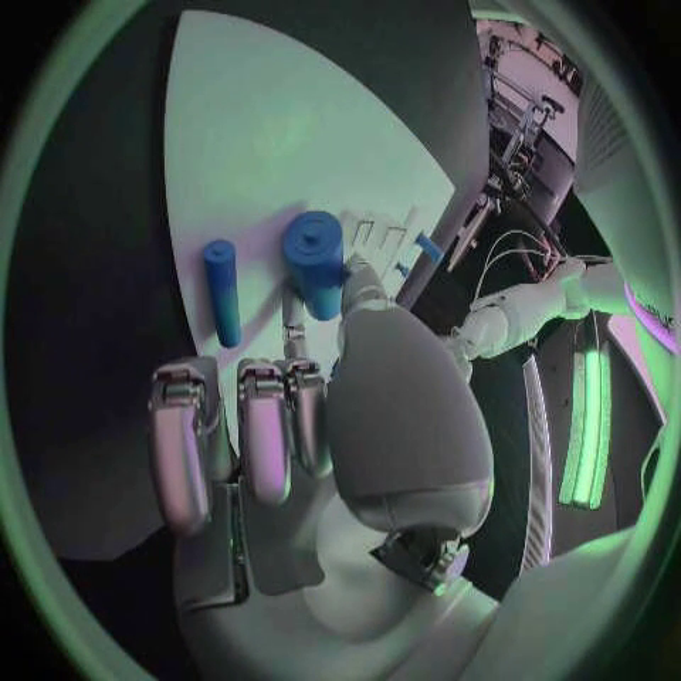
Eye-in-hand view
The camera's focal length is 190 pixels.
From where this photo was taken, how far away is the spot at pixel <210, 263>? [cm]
Approximately 6.6 cm.
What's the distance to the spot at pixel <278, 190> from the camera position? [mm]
Somewhere near 82 mm.
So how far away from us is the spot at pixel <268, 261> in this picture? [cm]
10.6 cm, roughly.
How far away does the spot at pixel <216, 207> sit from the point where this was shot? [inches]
Estimated at 2.6 in.
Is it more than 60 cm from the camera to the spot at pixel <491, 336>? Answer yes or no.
No
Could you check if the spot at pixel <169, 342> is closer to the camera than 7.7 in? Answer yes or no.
Yes
